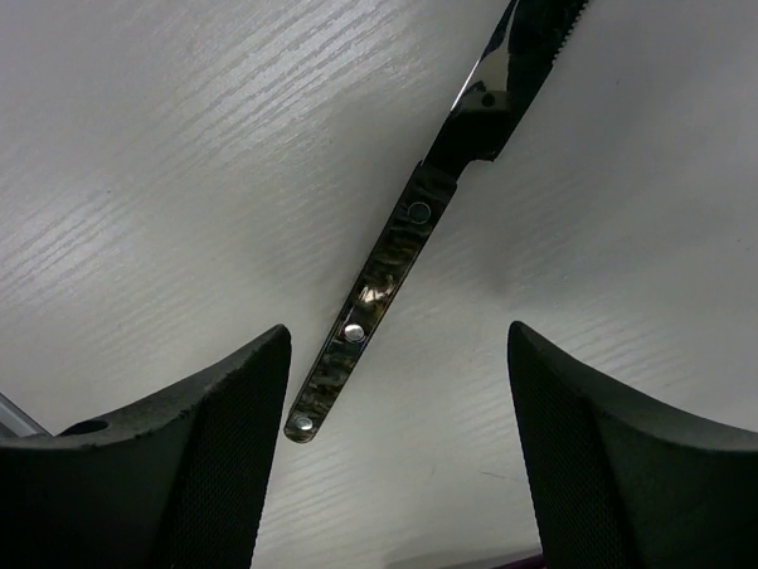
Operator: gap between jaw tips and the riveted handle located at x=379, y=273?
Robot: 1.8 centimeters
